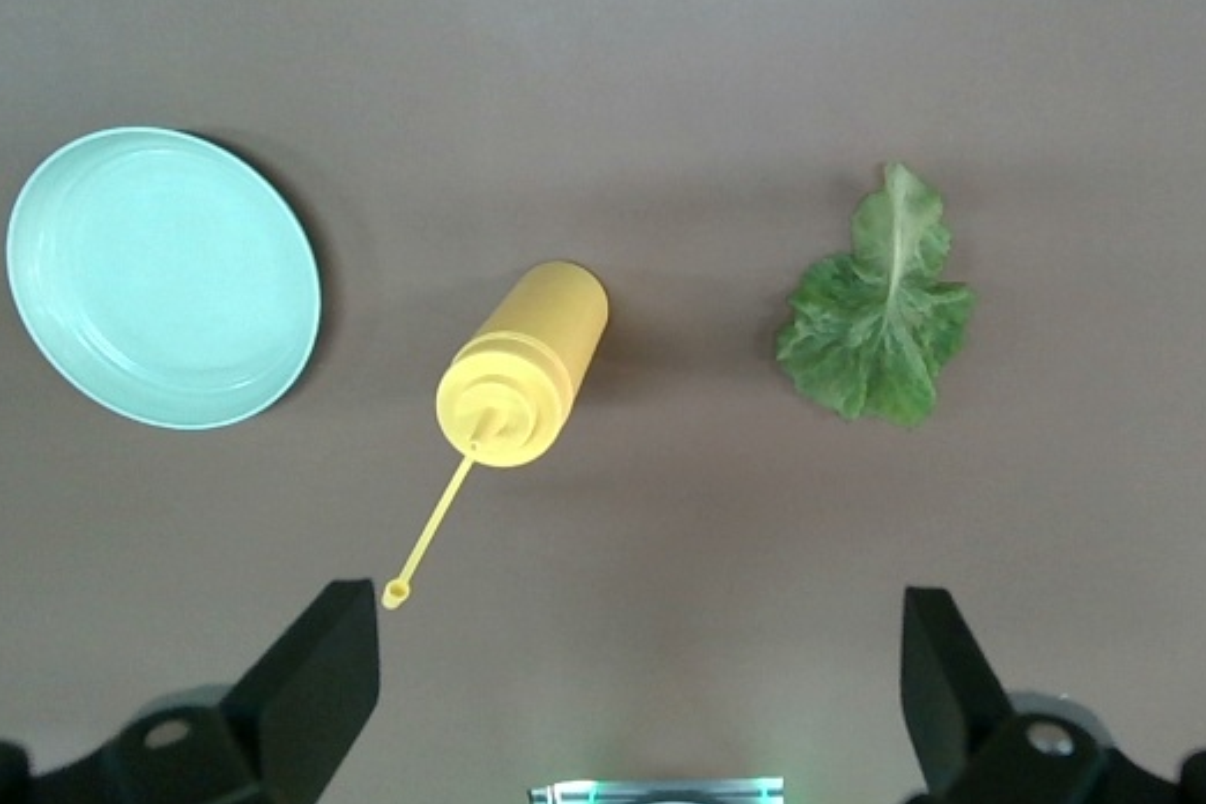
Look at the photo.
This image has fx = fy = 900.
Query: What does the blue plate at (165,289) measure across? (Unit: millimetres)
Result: approx. 198 mm
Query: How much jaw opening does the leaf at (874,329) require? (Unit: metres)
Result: approx. 0.107 m
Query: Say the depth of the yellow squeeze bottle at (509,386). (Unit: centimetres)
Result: approx. 41.5 cm
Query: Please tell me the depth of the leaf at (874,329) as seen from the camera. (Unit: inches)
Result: approx. 22.2 in
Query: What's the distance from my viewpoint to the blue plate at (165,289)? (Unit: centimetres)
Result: approx. 58.2 cm
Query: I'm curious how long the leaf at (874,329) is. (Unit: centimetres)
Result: approx. 15.0 cm
